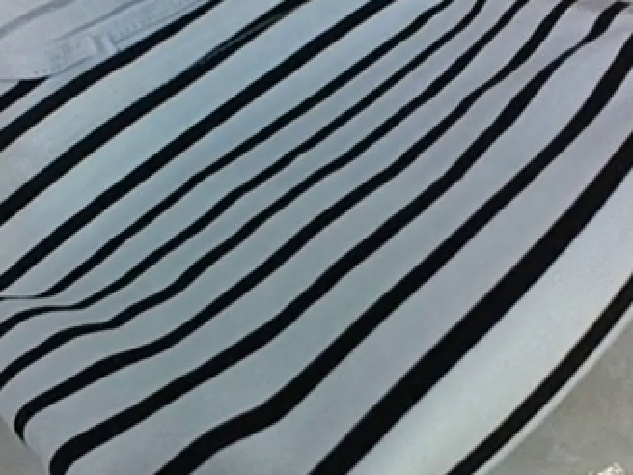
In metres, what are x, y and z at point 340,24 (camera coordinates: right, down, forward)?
(0.010, -0.083, 0.247)

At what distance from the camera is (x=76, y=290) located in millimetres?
183

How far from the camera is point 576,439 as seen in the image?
23.6cm

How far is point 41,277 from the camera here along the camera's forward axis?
0.185 m

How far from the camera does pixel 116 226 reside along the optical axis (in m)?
0.195

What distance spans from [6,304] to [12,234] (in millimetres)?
24

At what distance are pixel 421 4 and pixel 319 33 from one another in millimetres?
49

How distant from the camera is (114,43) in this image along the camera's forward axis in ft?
0.746

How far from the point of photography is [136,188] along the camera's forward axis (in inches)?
8.00

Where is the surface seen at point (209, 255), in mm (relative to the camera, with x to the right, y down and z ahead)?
(-30, 5, 182)

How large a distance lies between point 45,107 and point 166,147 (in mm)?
46

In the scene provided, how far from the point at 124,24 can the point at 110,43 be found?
0.034 ft

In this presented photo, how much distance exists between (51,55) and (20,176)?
52 mm

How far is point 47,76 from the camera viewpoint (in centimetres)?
21.6

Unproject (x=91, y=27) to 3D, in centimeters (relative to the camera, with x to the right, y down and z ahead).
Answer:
(-8.3, -7.9, 22.8)

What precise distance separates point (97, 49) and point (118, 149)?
0.150ft

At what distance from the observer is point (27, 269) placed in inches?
7.28

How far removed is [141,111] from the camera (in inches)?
8.51
